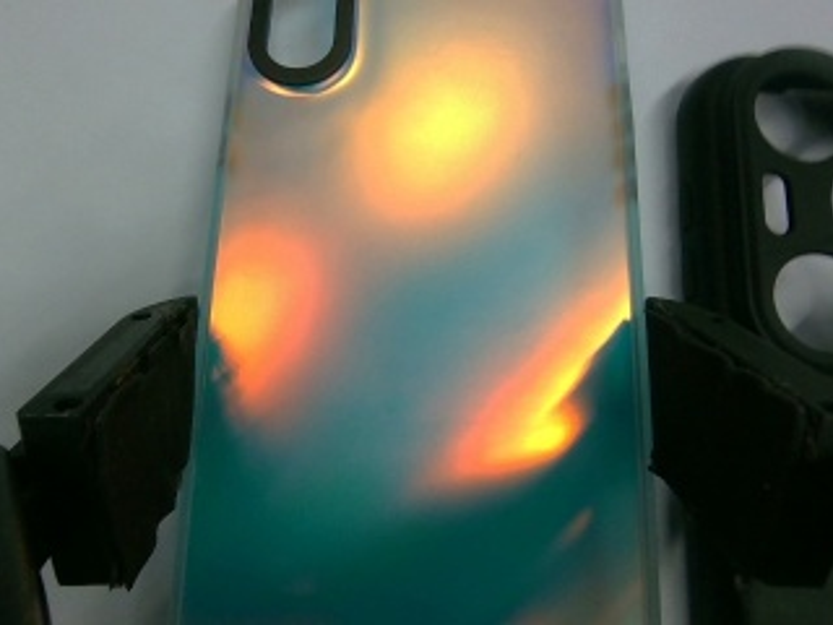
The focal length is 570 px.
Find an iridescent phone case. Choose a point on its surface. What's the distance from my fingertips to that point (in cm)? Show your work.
Where the fingertips would meet: at (412, 351), depth ≈ 11.4 cm
Iridescent phone case: at (415, 493), depth ≈ 8.5 cm
Ahead = object depth − fingertip depth = 8.5 − 11.4 = -2.9 cm
Right of the fingertips ≈ -0.2 cm
Down from the fingertips ≈ 2.0 cm
Distance = √(ahead² + right² + down²) = √((-2.9)² + (-0.2)² + 2.0²) = 3.5 cm
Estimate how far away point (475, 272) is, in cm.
9.2
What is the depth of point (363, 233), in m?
0.094
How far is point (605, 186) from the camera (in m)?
0.093
